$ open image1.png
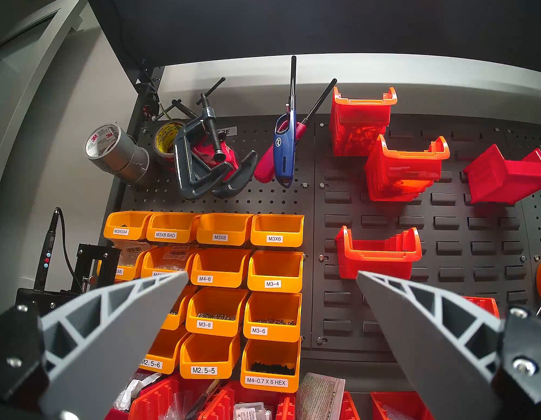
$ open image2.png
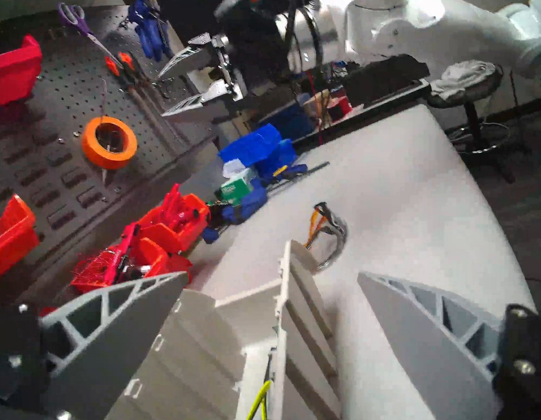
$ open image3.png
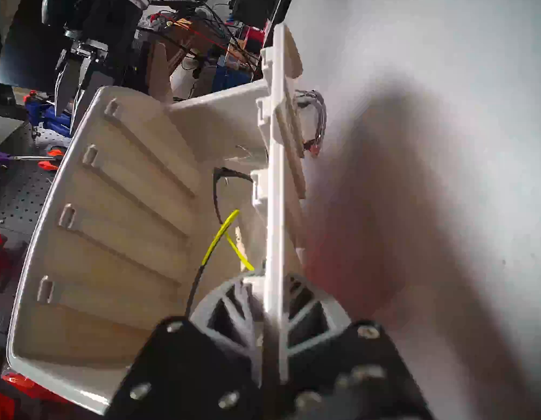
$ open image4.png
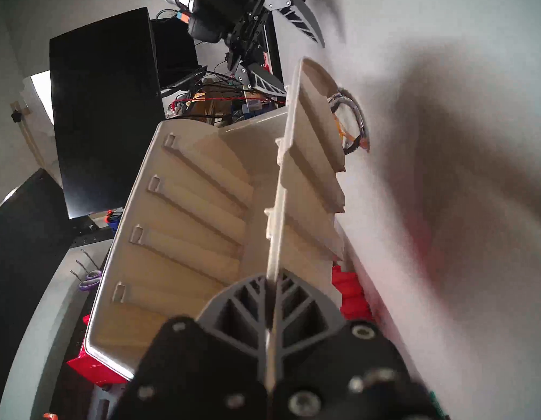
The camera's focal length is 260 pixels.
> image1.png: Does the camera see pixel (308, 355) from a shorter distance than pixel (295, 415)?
nope
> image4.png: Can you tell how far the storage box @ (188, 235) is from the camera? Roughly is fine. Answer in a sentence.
The storage box @ (188, 235) is at a depth of 240 millimetres.
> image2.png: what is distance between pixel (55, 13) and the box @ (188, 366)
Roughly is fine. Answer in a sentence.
The vector from pixel (55, 13) to the box @ (188, 366) has a length of 830 millimetres.
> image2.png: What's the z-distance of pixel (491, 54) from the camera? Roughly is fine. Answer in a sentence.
Pixel (491, 54) is at a depth of 289 millimetres.
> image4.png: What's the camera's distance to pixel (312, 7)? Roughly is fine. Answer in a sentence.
From the lens, pixel (312, 7) is about 377 millimetres away.
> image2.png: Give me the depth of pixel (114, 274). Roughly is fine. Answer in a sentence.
The distance from the camera to pixel (114, 274) comes out to 379 millimetres.
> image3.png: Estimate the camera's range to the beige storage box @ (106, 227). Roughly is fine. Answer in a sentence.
The camera is separated from the beige storage box @ (106, 227) by 190 millimetres.
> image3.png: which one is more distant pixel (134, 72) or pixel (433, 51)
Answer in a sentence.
For pixel (134, 72) versus pixel (433, 51), the deeper object is pixel (134, 72).
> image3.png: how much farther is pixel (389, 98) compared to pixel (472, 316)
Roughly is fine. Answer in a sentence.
Behind pixel (472, 316), at a greater camera distance, sits pixel (389, 98), by 92 millimetres.
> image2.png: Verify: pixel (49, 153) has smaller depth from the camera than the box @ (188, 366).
nope
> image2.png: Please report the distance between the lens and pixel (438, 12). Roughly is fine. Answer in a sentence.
From the lens, pixel (438, 12) is about 255 millimetres away.
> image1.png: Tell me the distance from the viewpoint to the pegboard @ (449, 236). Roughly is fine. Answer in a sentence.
The z-distance from the camera to the pegboard @ (449, 236) is 486 millimetres.
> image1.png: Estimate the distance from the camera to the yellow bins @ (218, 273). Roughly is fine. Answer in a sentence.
Relative to the camera, the yellow bins @ (218, 273) sit at a depth of 447 millimetres.
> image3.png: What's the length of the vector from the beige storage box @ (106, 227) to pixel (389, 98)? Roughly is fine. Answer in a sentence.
Measured point to point, the beige storage box @ (106, 227) and pixel (389, 98) are 245 millimetres apart.
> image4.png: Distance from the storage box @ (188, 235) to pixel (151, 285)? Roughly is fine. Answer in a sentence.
Measured in 3D, the distance from pixel (151, 285) to the storage box @ (188, 235) is 56 millimetres.
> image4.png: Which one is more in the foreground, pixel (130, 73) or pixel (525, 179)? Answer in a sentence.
Of pixel (525, 179) and pixel (130, 73), the one nearer the lens is pixel (525, 179).
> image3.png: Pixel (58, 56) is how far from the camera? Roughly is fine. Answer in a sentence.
The photo places pixel (58, 56) at a depth of 545 millimetres.
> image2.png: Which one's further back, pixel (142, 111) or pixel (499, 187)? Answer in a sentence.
Comparing pixel (499, 187) and pixel (142, 111), the more distant object is pixel (499, 187).
